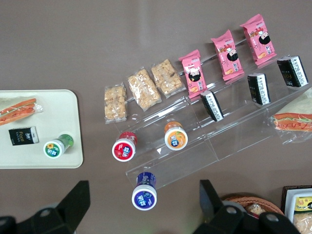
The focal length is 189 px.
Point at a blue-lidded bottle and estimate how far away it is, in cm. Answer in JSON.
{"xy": [144, 191], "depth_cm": 40.5}
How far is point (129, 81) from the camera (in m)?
0.564
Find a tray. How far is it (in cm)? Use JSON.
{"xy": [49, 104], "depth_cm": 59.9}
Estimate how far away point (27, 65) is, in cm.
57.4
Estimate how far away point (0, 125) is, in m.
0.514
